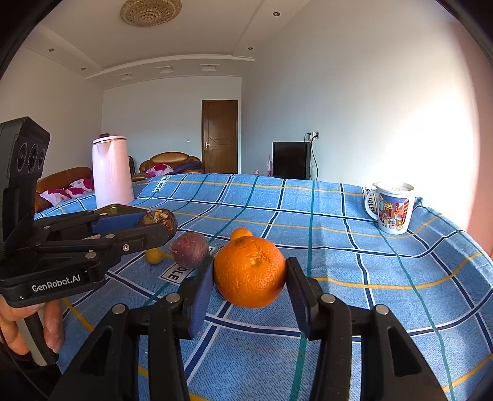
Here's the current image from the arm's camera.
Prompt: What would the coordinates of the white-pink kettle be in the camera's reference frame (x forward, y left, z up), in cm?
Response: (42.5, 40.2, 16.6)

